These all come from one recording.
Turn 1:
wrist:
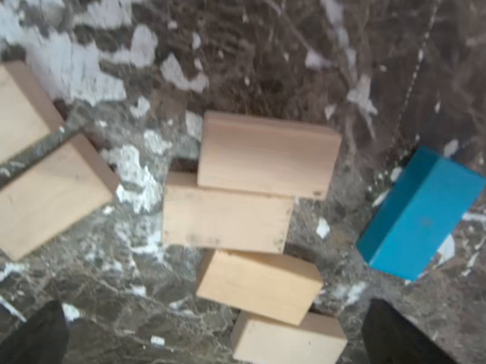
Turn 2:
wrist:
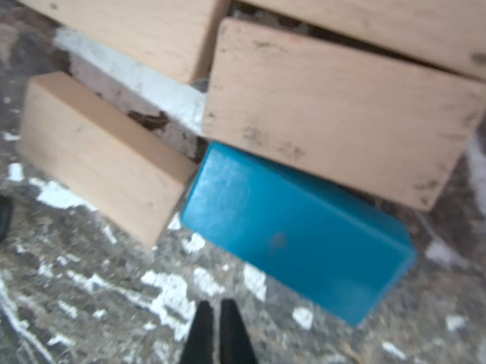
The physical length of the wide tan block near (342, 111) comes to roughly 6.0 centimeters.
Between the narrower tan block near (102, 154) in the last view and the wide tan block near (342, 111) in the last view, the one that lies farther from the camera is the narrower tan block.
